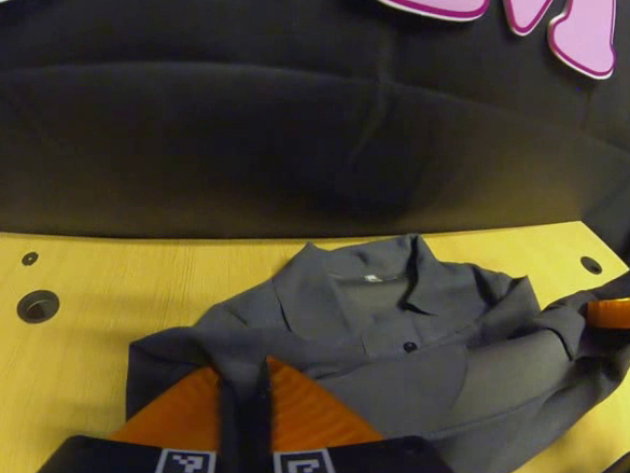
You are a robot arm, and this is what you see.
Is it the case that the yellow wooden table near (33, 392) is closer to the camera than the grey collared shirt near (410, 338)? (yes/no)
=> yes
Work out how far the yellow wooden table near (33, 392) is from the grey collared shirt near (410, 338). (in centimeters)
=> approx. 37.6 cm
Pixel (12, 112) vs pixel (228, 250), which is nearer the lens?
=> pixel (12, 112)
